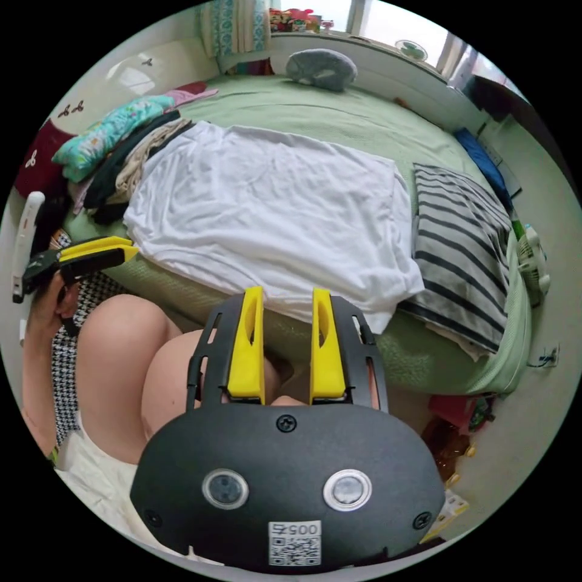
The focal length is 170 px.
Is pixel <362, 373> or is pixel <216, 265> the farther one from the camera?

pixel <216, 265>

